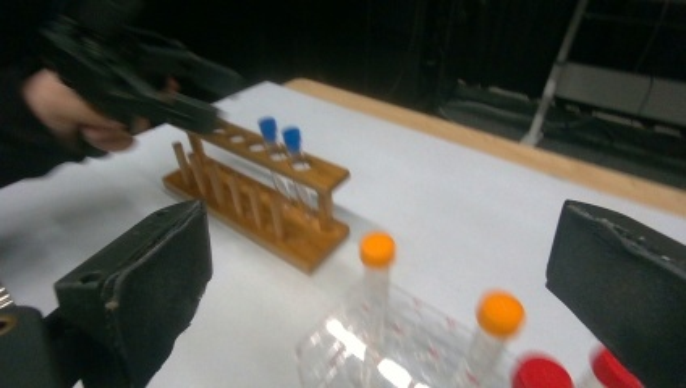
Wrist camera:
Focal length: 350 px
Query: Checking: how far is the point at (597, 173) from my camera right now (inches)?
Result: 19.7 in
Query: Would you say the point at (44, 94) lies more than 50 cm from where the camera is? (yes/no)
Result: no
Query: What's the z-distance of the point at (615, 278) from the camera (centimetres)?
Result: 6.9 cm
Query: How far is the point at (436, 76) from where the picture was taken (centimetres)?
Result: 172.7 cm
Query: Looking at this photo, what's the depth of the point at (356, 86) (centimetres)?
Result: 168.1 cm
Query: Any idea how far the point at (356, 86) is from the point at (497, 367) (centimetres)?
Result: 160.2 cm
